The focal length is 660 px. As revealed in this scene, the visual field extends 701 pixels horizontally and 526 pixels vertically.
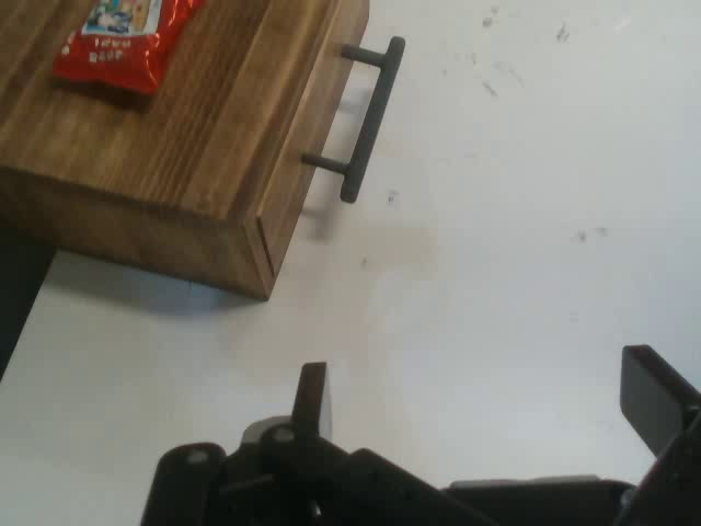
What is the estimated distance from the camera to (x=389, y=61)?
2.004ft

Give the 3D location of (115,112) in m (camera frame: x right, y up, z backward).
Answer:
(-0.175, 0.111, -0.496)

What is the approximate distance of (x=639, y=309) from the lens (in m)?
0.583

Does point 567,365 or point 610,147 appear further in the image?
point 610,147

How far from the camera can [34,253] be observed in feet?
1.929

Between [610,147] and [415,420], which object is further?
[610,147]

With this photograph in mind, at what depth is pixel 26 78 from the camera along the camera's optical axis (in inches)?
19.93

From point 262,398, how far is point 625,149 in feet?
1.388

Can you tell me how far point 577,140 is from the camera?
2.162 feet

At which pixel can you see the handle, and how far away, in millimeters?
[368,122], 592 millimeters

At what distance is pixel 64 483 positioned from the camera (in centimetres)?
51.4

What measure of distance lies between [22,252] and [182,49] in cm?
23.0

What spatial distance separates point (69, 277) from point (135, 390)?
123 millimetres

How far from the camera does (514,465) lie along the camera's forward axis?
1.723 feet

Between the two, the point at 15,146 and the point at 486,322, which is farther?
the point at 486,322

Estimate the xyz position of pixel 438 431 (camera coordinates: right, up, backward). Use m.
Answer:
(0.070, -0.136, -0.535)

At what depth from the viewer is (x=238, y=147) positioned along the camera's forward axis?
0.486m

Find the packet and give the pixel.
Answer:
[125,39]

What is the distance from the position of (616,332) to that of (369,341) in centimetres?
21.2
